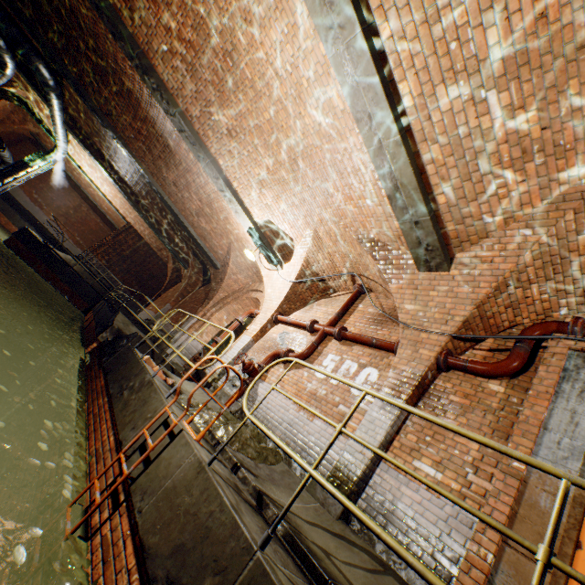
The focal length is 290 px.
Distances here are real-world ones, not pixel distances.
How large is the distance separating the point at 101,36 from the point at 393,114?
28.2 ft

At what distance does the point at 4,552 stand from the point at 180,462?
2.58 m

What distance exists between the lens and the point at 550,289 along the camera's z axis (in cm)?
420

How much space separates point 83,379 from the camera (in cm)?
665

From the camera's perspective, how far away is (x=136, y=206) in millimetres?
15320

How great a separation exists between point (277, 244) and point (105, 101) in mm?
7705

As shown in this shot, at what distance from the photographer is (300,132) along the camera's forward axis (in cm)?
552

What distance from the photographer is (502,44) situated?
9.77 feet

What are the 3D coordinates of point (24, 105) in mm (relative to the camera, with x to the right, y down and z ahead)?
(-14876, -10365, 16219)

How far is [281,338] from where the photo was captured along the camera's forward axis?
804 cm

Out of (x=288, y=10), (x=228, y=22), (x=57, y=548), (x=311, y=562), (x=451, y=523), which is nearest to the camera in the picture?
(x=311, y=562)

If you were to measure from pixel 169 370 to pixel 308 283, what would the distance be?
436 centimetres

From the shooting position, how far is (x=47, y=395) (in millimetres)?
8242

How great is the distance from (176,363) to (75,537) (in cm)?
914

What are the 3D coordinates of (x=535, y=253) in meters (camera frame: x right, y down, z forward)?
(3.29, -0.53, 3.96)

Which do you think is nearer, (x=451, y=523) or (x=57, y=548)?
(x=57, y=548)

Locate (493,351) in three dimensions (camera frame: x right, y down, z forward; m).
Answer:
(3.11, 0.91, 4.54)

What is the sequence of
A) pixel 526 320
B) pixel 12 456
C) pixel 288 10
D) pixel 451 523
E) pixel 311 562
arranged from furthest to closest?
pixel 12 456, pixel 526 320, pixel 288 10, pixel 451 523, pixel 311 562

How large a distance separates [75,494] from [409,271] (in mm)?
5846

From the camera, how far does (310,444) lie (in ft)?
16.3

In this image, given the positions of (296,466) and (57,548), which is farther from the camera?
(296,466)

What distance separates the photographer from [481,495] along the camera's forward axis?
10.8 ft

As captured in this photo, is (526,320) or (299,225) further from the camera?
(299,225)
